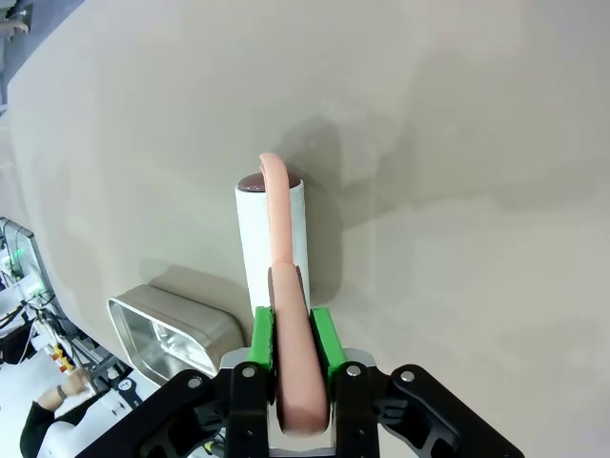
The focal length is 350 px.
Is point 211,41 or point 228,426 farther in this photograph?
point 211,41

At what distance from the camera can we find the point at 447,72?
162 millimetres

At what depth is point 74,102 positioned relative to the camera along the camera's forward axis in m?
0.355

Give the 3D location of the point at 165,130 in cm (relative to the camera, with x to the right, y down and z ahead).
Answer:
(-12.7, -9.5, 28.5)

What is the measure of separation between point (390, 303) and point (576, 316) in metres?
0.134

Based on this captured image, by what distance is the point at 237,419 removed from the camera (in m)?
0.079

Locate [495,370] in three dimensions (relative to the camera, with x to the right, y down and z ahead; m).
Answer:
(0.140, 0.100, 0.215)

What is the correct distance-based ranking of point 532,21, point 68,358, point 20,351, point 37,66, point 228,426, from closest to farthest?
1. point 228,426
2. point 532,21
3. point 37,66
4. point 68,358
5. point 20,351

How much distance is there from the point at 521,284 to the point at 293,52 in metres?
0.205

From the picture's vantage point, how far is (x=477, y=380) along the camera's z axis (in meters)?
0.225

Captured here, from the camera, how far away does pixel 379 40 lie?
17.2 centimetres

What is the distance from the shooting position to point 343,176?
0.219 m

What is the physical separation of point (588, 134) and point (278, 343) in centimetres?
18.6

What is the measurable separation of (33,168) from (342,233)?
642mm

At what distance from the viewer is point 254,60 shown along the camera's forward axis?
0.216 metres

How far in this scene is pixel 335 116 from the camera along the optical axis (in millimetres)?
206

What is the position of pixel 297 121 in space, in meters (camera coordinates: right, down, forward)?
(-0.005, -0.075, 0.219)

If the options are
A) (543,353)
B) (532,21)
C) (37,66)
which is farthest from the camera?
(37,66)

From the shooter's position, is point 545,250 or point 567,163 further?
point 545,250

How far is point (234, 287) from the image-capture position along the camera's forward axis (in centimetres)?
31.9

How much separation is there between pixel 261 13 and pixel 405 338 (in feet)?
0.831

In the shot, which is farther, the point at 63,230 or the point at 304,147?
the point at 63,230

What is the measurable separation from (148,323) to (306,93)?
0.358m
